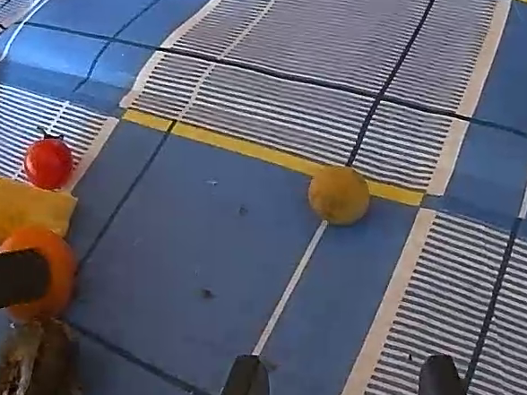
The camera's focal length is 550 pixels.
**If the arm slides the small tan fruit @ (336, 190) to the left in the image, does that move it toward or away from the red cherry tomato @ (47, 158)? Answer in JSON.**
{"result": "toward"}

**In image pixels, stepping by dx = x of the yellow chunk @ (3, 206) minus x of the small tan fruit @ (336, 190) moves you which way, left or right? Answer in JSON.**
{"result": "left"}

